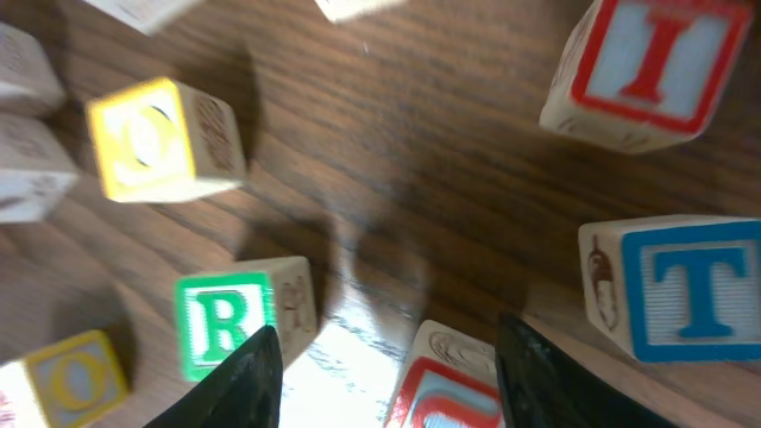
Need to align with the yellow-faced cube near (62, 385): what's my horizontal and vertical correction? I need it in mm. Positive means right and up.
(-105, -35)
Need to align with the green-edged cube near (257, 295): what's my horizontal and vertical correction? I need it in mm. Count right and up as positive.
(-32, +7)
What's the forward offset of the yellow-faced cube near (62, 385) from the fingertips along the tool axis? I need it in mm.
19
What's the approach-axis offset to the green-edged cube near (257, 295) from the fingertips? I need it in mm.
13
